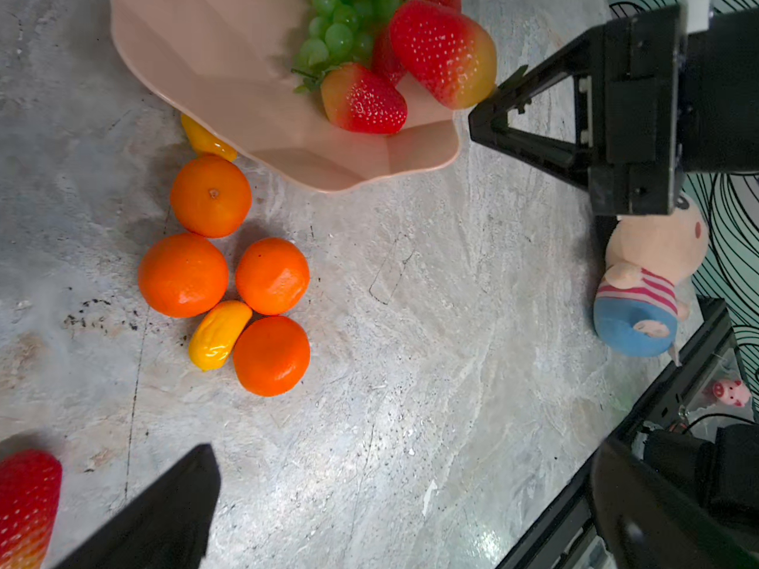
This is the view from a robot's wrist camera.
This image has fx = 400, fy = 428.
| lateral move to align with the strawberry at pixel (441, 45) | 19 mm right. |
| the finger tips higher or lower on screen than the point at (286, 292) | Lower. |
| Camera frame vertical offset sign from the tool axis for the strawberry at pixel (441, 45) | Up. |
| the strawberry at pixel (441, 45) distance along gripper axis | 152 mm. |
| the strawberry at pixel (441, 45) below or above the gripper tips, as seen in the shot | Above. |
